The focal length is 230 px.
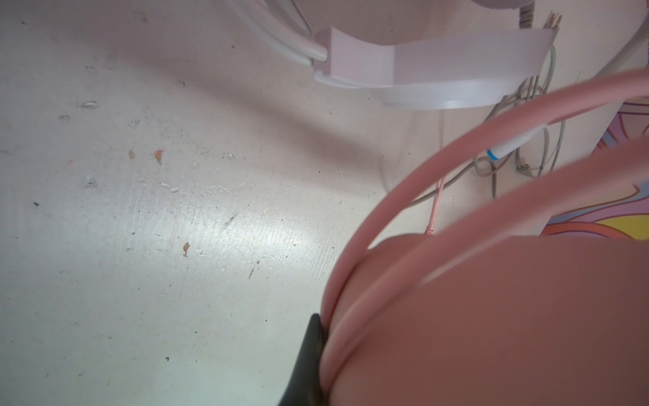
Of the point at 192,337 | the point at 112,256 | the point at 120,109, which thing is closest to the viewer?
the point at 120,109

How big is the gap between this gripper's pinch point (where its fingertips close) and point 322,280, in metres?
0.156

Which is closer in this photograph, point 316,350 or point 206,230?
point 316,350

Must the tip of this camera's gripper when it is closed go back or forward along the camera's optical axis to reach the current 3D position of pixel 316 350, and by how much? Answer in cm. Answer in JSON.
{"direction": "back", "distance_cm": 2.2}

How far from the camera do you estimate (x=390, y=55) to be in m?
0.114

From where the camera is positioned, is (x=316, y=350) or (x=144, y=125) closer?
(x=316, y=350)

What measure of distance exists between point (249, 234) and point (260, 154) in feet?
0.203

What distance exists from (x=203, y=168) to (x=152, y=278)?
0.272 ft

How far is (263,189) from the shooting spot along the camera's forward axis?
173mm

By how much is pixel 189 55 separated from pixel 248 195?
0.085 m

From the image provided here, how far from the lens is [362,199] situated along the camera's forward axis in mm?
228

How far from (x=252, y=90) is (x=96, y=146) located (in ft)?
0.287

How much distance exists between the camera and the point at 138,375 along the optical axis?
184mm

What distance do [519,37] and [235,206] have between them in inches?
7.09

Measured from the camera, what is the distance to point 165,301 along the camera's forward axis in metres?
0.171

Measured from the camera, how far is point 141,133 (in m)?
0.126

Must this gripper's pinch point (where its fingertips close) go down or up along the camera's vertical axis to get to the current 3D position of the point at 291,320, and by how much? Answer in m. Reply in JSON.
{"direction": "down", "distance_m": 0.073}

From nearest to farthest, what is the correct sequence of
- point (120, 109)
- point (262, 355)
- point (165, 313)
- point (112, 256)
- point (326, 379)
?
point (326, 379) < point (120, 109) < point (112, 256) < point (165, 313) < point (262, 355)

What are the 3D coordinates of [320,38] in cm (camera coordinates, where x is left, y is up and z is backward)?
(0.3, 7.1, -10.7)

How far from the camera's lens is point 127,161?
0.420ft

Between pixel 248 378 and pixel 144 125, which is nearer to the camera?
pixel 144 125

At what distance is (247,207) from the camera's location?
0.568 feet

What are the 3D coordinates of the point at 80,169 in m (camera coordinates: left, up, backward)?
(0.130, 0.015, -0.119)

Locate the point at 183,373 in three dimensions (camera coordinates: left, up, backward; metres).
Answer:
(0.129, -0.146, -0.205)

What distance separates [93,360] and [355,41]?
258mm

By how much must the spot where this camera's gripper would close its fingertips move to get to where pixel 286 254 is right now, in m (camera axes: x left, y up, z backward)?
(0.035, 0.004, -0.115)

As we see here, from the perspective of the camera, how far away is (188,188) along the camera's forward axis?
14.8cm
